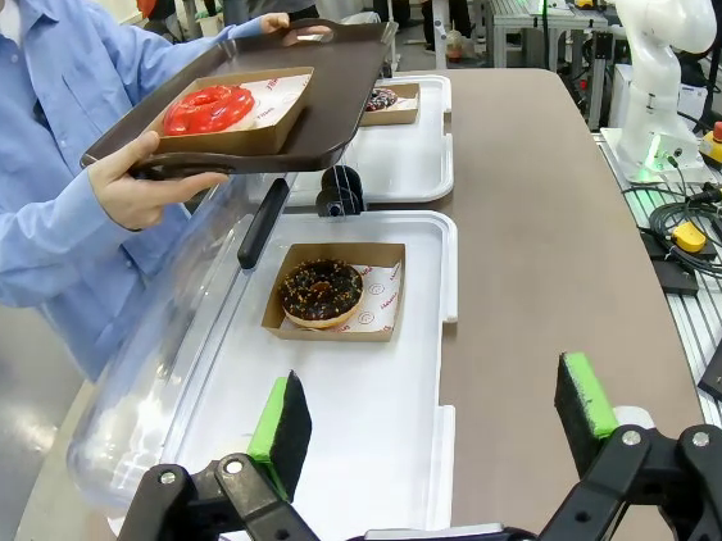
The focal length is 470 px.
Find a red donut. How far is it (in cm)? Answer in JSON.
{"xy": [208, 118], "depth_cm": 41.1}
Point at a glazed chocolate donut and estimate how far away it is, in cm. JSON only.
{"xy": [322, 290], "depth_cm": 50.3}
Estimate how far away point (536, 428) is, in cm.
38.7
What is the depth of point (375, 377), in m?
0.443
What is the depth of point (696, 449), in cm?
8.0
